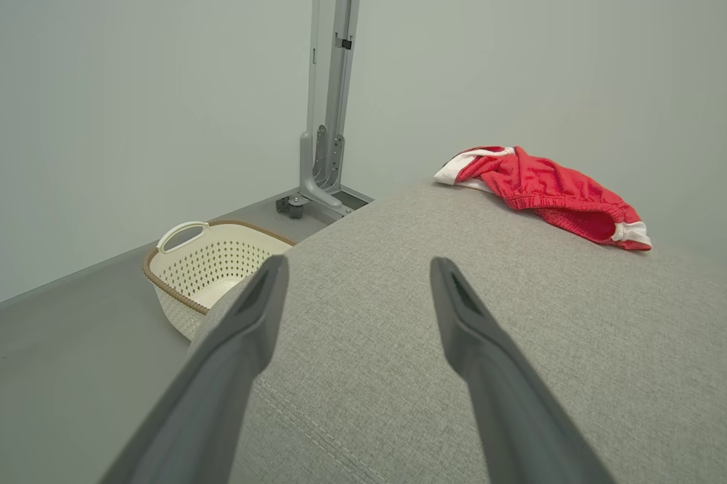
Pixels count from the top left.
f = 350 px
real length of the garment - 24.9 cm.
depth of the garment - 44.4 cm.
